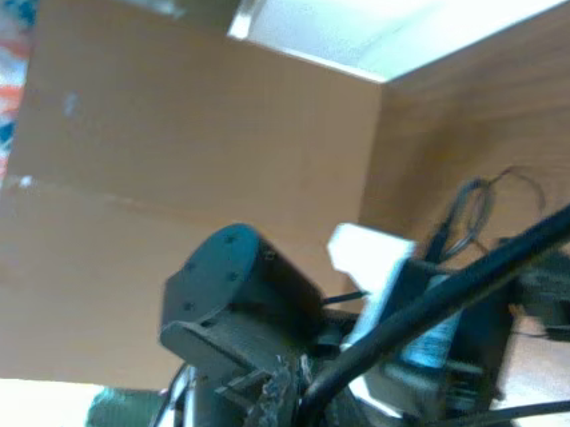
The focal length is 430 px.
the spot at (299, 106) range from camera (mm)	1035
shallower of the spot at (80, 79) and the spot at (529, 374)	spot at (529, 374)
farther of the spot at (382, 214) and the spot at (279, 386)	spot at (382, 214)
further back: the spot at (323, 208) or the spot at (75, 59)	spot at (323, 208)
